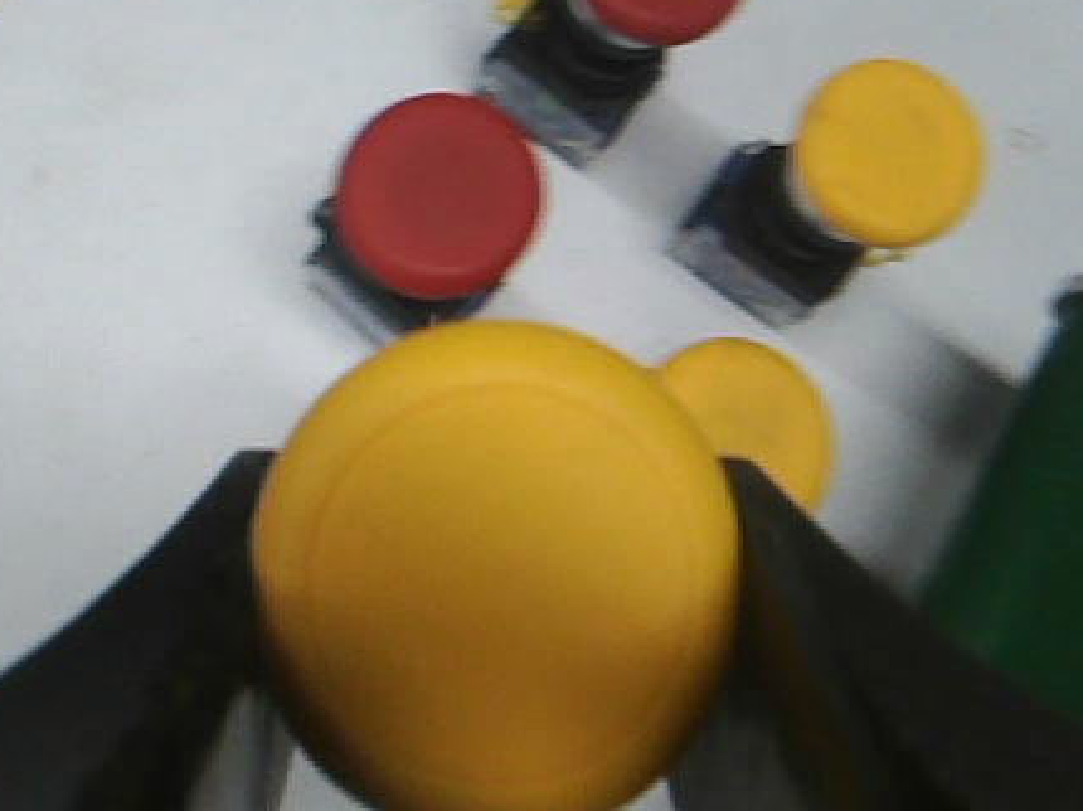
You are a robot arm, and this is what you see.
Operator: With y growing downward, would a filter keeping objects whose y is greater than the y of the yellow button @ (x=494, y=540) keep the red button @ (x=439, y=195)?
Robot: no
Operator: Looking from the bottom of the picture upward, is the yellow button @ (x=494, y=540) seen earlier than the red button @ (x=439, y=195)?
Robot: yes
Operator: A laser rangefinder at the camera fires one pulse that strikes both the yellow button @ (x=494, y=540) and the red button @ (x=439, y=195). Does the reflection off the yellow button @ (x=494, y=540) come back later?
Robot: no
